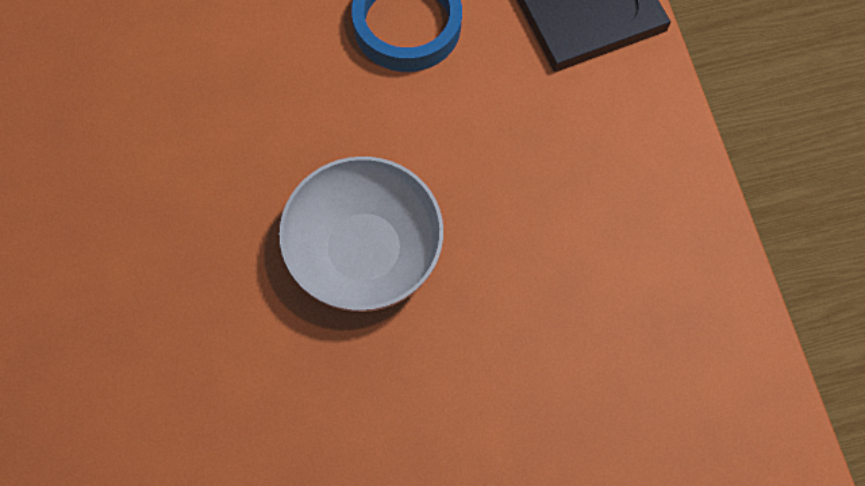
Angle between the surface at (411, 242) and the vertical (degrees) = 59 degrees
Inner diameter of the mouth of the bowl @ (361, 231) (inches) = 5 in
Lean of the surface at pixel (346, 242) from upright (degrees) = 90 degrees
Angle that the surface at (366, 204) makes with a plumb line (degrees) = 61 degrees
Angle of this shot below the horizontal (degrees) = 70 degrees
